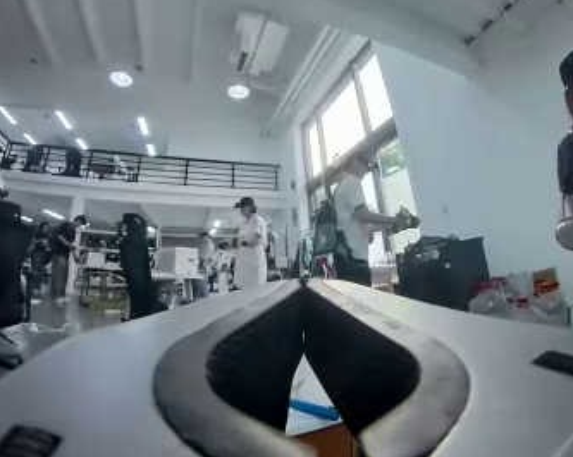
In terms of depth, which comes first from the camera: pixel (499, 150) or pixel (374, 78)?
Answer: Pixel (499, 150)
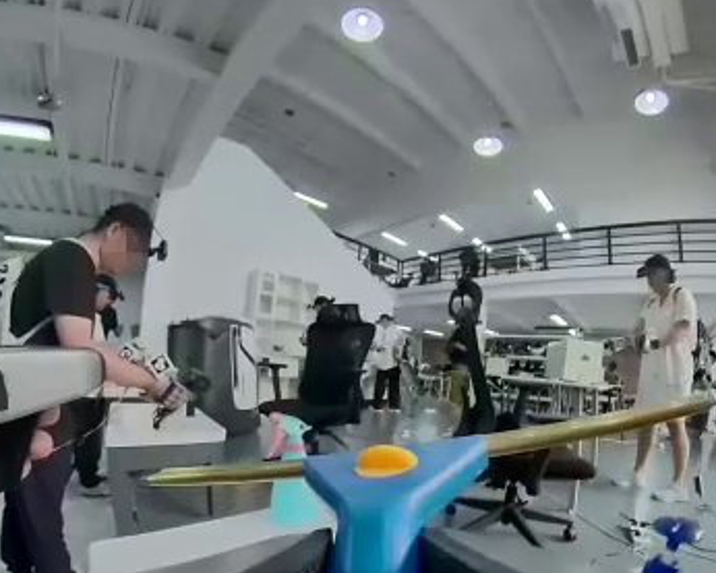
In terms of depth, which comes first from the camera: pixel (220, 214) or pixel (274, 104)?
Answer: Pixel (220, 214)
